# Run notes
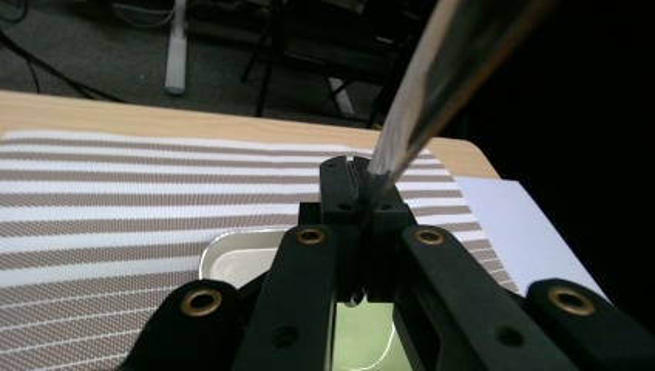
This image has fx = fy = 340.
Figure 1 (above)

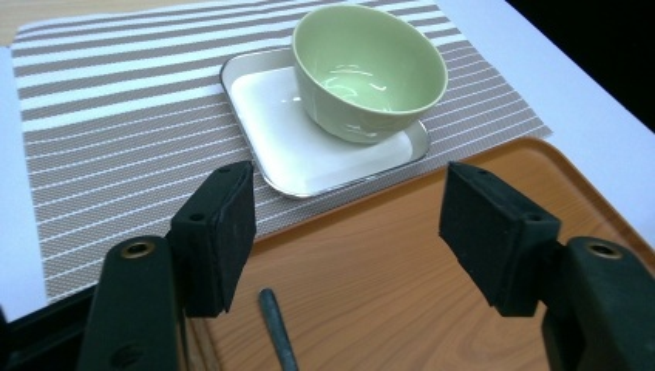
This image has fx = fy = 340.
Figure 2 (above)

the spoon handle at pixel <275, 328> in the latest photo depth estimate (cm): 20
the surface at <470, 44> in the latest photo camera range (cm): 41
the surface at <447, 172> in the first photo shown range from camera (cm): 43
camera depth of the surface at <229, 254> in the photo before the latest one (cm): 25
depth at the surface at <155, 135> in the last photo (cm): 25
